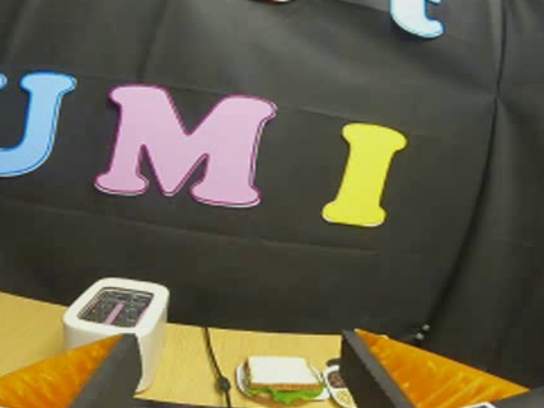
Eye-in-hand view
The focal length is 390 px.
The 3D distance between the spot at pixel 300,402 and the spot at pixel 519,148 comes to 85.6cm.
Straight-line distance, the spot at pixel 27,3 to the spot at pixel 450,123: 112.2cm.
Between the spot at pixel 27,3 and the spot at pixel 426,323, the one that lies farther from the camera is the spot at pixel 426,323.
